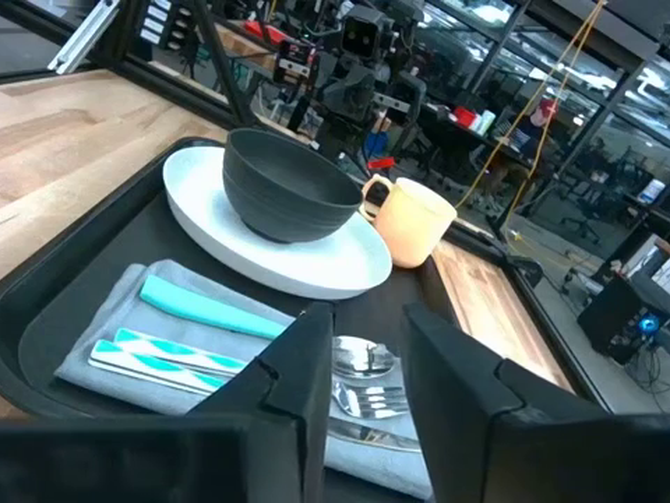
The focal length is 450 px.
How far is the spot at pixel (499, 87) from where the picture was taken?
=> 395 cm.
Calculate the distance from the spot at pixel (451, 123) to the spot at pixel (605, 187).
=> 152 cm.
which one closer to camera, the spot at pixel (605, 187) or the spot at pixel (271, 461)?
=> The spot at pixel (271, 461).
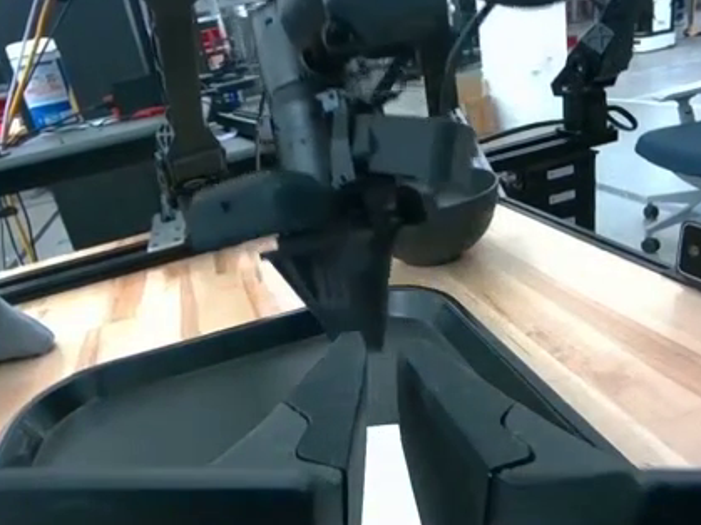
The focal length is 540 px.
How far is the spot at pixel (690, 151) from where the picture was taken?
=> 228 cm.
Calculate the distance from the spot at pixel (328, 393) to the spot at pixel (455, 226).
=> 48 cm.
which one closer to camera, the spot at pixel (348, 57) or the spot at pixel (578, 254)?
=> The spot at pixel (348, 57).
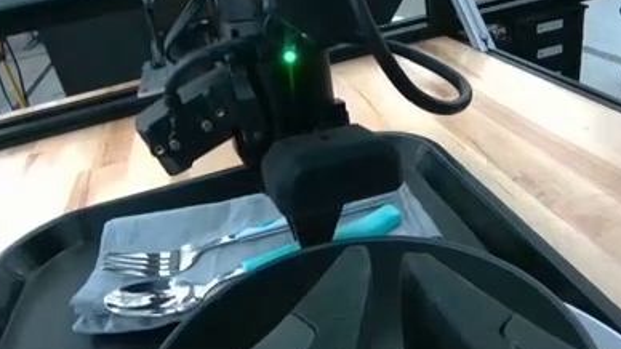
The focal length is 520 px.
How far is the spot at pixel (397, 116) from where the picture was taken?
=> 55 cm.
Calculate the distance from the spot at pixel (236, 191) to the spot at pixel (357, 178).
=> 24 cm.
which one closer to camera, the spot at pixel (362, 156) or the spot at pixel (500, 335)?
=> The spot at pixel (500, 335).
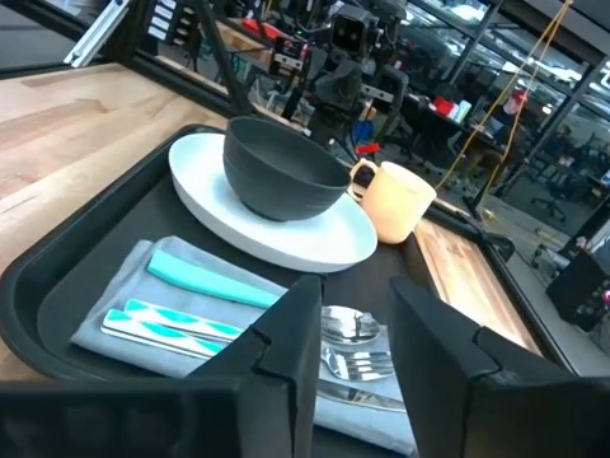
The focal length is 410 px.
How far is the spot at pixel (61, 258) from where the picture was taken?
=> 30 cm.
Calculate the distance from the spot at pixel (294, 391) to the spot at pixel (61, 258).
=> 29 cm.
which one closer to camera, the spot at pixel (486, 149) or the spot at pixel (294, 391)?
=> The spot at pixel (294, 391).
